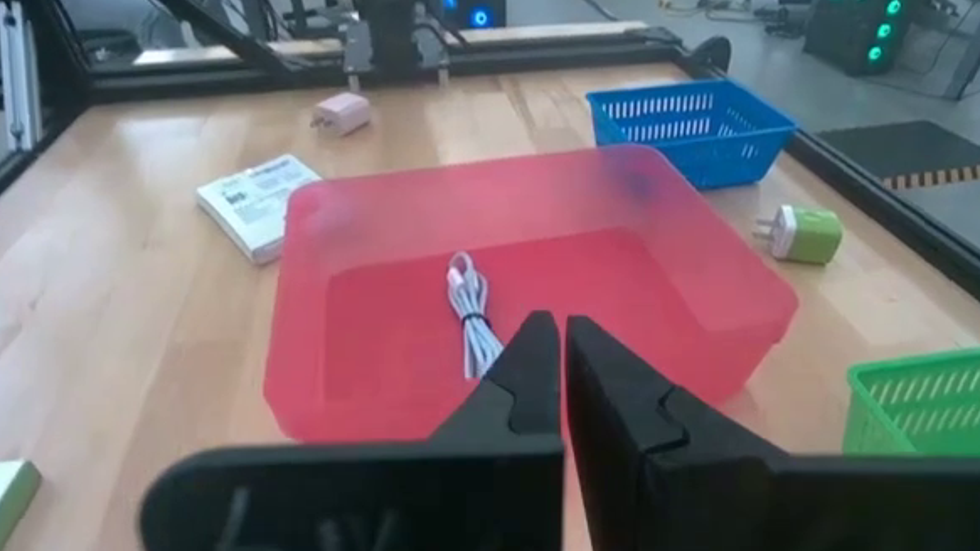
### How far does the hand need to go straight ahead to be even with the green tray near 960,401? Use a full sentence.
The fingertips would draw level with the green tray near 960,401 after a forward move of 5.2 inches.

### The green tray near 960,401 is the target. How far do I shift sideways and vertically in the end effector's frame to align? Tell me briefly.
Move the gripper 8.2 inches right and 4.3 inches down.

